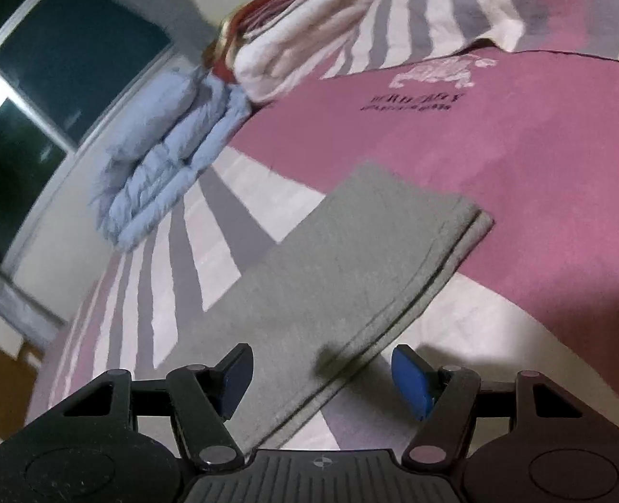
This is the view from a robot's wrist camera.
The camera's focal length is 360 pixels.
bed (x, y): column 563, row 202
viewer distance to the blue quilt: 33.8 in.
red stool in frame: Nope.
